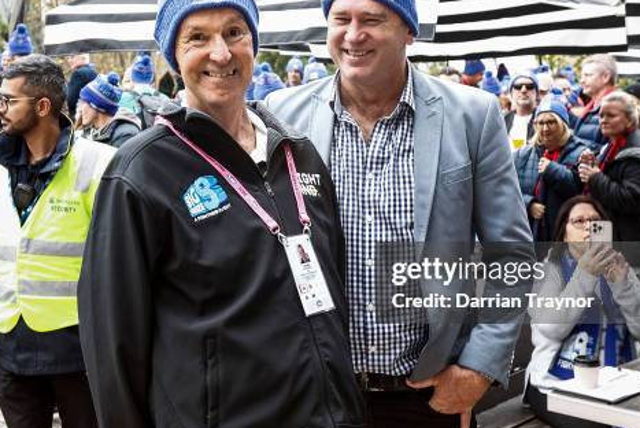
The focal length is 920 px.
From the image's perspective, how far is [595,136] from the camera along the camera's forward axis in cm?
779

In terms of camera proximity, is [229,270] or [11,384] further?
[11,384]

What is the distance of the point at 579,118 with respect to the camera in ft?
27.6

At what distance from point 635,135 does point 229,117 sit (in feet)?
17.4

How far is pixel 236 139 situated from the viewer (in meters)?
2.40

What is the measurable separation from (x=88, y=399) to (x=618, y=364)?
281 centimetres

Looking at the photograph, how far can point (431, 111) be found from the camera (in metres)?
2.92

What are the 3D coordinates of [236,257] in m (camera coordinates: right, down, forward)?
(-0.20, 0.10, 2.15)

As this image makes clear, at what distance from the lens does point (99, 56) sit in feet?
96.1

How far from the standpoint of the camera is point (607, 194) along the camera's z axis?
6.74 metres

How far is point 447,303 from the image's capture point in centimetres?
289

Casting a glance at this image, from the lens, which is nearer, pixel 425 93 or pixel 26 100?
pixel 425 93

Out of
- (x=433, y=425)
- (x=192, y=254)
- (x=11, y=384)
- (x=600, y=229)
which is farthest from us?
(x=600, y=229)

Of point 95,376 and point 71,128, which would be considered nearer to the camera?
point 95,376

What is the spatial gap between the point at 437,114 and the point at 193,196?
1.03m

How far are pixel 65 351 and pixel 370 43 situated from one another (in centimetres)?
210

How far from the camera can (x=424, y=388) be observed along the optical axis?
2926 mm

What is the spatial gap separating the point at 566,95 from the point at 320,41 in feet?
24.2

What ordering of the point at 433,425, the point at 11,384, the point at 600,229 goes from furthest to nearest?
the point at 600,229
the point at 11,384
the point at 433,425

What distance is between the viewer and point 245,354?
2.13 meters

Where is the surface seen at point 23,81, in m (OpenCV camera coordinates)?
(-1.36, -0.61, 4.18)

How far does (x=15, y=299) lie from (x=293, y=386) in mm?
2377

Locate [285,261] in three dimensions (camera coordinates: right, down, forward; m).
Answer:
(-0.08, 0.11, 2.24)
